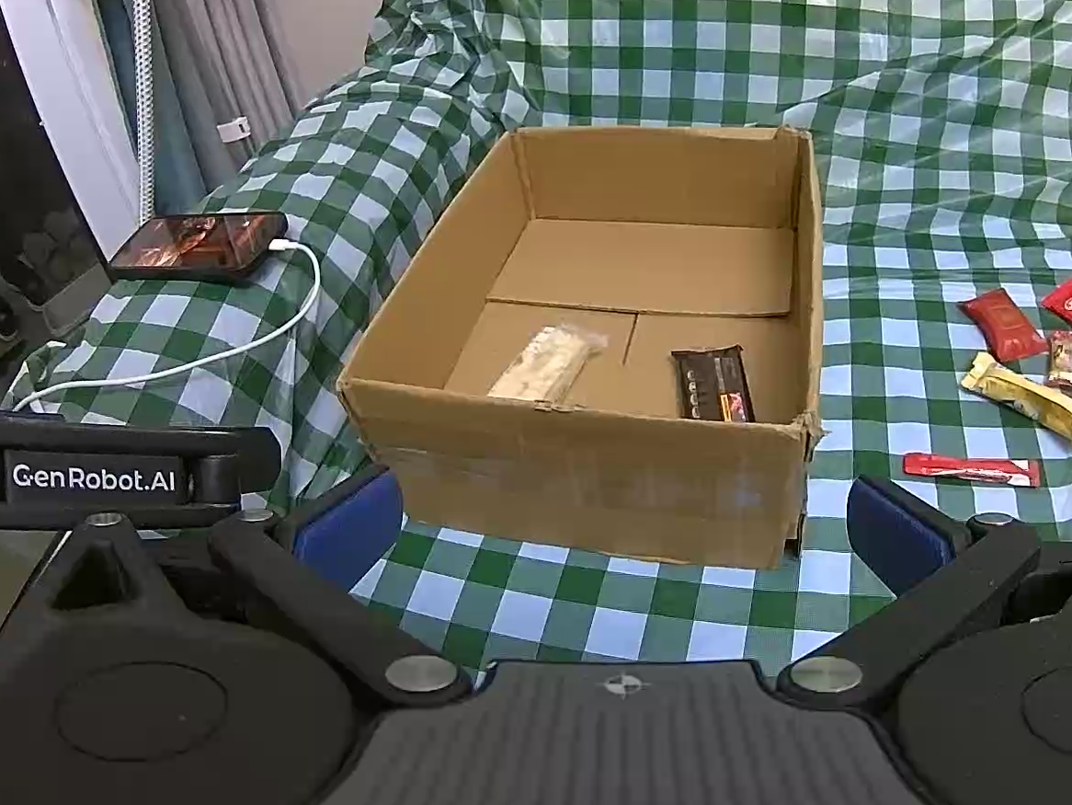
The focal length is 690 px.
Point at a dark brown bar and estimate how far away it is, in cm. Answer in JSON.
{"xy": [712, 385], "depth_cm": 46.4}
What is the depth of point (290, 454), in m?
0.45
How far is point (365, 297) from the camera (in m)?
0.54
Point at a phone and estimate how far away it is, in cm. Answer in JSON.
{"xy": [200, 247], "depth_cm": 45.0}
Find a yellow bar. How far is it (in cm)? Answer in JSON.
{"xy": [1034, 398], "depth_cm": 44.3}
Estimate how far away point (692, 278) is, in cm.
58.7
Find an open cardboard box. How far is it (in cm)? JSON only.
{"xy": [596, 479], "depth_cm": 37.7}
